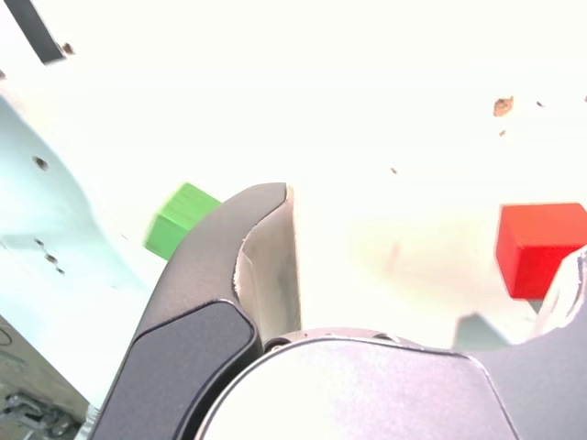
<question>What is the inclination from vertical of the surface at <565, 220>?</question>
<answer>4 degrees.</answer>
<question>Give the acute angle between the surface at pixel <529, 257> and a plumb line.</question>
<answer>84 degrees.</answer>
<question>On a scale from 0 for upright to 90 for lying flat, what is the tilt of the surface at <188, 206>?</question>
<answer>13 degrees.</answer>
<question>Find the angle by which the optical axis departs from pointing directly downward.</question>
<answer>38 degrees.</answer>
